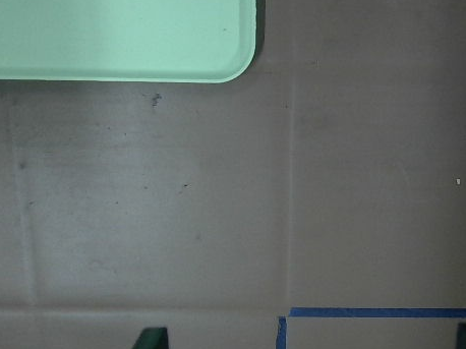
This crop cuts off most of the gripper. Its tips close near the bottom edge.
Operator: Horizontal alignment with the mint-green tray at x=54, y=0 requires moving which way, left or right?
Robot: Left, that's it.
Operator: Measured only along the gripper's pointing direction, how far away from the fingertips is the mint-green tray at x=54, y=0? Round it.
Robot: 10 in in the pointing direction.
